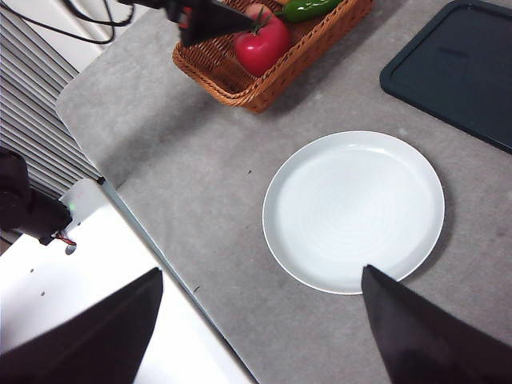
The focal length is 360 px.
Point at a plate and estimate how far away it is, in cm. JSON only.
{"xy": [354, 202], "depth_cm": 39.1}
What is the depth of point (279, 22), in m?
0.467
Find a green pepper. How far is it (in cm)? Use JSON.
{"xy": [296, 14], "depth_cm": 52.0}
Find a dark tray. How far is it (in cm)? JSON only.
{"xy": [452, 72], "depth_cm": 41.7}
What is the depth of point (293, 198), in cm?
41.9
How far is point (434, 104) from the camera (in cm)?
40.3
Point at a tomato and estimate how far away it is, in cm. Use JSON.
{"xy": [260, 47], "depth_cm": 45.9}
